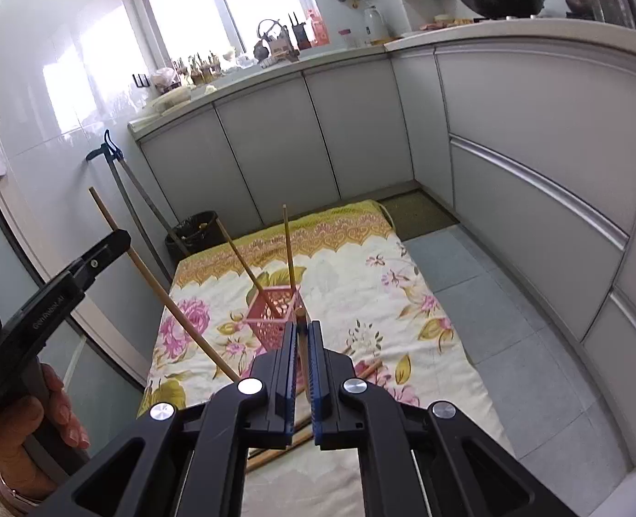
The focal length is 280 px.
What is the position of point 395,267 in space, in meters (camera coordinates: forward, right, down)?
(0.560, 0.156, 0.017)

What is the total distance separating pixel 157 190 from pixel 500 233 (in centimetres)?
140.0

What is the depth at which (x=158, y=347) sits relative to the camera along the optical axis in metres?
0.546

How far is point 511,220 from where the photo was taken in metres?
0.693

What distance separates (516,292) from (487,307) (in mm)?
127

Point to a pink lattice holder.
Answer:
(276, 314)

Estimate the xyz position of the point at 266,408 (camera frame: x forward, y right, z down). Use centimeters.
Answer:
(7.2, -1.4, 4.3)

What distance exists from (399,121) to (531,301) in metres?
0.952

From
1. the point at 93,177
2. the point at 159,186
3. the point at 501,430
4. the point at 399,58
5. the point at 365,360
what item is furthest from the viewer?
the point at 159,186

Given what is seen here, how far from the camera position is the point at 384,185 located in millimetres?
1366

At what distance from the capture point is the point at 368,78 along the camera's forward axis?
104.9cm

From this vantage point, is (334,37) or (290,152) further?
(334,37)

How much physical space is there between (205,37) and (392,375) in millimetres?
2013

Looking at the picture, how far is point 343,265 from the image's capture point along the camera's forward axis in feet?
2.007

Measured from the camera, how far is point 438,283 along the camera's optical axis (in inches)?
35.39

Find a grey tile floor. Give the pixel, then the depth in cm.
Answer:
[492,316], 72.5 cm

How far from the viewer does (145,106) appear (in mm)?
1153

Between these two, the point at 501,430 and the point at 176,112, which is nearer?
the point at 501,430

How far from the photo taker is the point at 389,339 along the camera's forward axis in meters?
0.430
